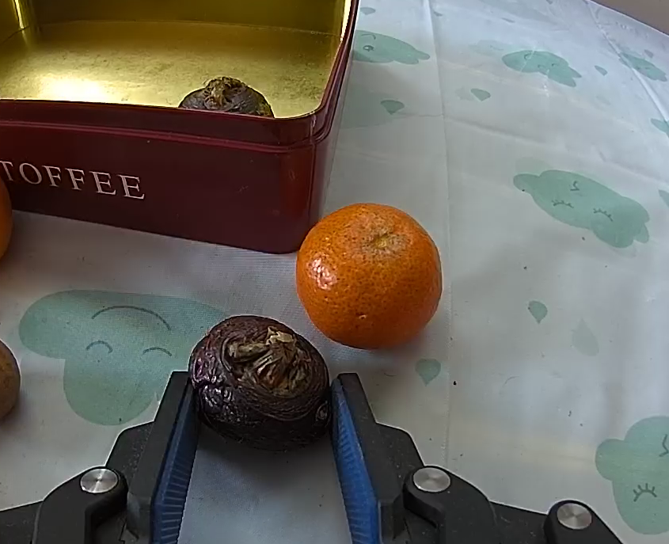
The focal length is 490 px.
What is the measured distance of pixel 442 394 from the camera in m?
0.14

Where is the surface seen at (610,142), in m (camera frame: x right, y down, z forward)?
(0.162, -0.072, 0.242)

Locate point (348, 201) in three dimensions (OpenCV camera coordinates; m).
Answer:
(0.006, -0.026, 0.181)

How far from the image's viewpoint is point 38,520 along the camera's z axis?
0.06m

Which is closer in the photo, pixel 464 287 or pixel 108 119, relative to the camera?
pixel 108 119

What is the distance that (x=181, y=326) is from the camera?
0.455ft

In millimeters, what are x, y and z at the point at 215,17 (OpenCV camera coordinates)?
(-69, -158, 265)

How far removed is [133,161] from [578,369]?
15.7 centimetres

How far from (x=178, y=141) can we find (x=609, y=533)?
0.449 ft

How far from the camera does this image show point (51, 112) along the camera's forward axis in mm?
123

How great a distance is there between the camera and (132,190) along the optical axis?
0.14 m

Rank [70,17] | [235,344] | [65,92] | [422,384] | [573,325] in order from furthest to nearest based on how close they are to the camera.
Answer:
[70,17], [65,92], [573,325], [422,384], [235,344]

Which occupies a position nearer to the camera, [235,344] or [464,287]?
[235,344]

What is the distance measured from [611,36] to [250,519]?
19.15 inches

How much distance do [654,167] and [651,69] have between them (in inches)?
7.79

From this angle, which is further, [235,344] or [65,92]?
[65,92]

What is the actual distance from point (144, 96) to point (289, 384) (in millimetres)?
176

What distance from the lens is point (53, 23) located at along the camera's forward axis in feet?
0.87

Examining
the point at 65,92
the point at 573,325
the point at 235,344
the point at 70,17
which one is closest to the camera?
the point at 235,344

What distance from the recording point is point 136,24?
10.41 inches

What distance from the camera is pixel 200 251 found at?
0.16m

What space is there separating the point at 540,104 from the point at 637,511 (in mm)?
217

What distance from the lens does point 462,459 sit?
0.12 metres
